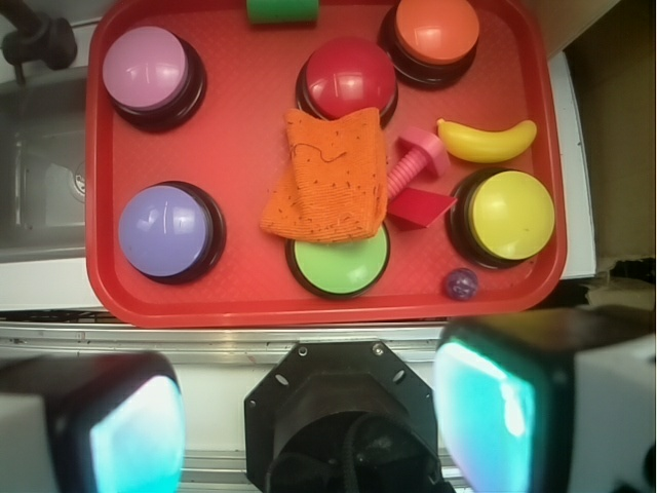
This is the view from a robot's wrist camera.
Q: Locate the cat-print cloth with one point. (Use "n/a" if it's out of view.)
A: n/a
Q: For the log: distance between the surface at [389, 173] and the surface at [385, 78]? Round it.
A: Approximately 3 in
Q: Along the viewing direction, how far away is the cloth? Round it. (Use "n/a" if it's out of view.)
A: Approximately 9 in
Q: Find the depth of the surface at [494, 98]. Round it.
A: Approximately 12 in
